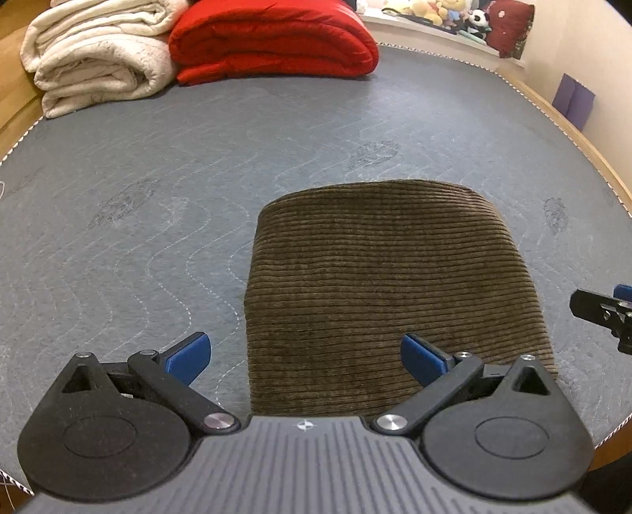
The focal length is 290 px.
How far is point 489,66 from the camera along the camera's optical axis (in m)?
1.08

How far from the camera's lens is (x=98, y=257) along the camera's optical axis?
314mm

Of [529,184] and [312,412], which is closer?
[312,412]

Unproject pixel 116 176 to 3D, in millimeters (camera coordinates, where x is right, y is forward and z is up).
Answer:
(-328, 409, 148)

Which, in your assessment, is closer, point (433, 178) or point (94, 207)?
point (94, 207)

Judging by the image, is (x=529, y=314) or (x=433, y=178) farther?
(x=433, y=178)

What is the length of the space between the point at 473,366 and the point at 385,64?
1055mm

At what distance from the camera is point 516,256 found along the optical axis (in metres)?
0.24

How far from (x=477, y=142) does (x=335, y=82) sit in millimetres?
388

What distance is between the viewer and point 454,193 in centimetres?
27.8

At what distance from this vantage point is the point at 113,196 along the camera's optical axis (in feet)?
1.25

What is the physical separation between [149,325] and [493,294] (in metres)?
0.34

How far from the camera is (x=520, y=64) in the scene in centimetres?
102.2

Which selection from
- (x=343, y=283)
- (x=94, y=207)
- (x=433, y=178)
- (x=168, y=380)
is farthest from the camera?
(x=433, y=178)

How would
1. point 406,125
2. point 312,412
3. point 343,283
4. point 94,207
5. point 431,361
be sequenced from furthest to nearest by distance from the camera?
1. point 406,125
2. point 94,207
3. point 343,283
4. point 312,412
5. point 431,361

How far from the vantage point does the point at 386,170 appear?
447mm

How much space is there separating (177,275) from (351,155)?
0.33 metres

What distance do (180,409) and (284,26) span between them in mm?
824

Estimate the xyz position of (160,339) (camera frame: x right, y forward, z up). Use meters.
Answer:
(-0.151, 0.266, -0.076)

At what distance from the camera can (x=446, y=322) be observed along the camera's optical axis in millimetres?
224

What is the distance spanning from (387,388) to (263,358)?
96mm

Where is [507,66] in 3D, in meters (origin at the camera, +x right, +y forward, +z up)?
(1.057, 1.056, 1.055)

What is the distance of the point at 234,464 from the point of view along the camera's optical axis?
0.156 feet
